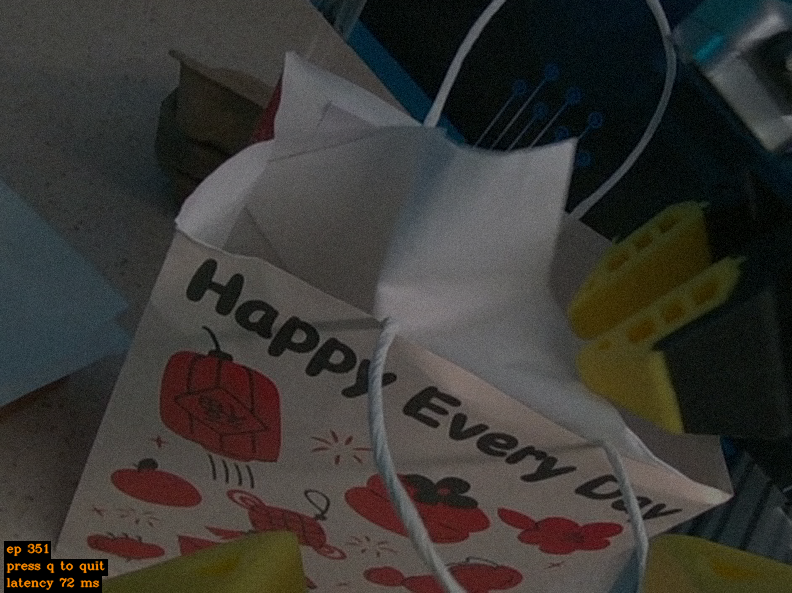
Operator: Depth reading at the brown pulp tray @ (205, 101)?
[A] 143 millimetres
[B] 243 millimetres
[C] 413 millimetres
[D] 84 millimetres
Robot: C
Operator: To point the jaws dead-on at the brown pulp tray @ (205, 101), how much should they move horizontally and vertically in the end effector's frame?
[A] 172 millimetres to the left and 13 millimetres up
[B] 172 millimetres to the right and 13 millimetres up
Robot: A
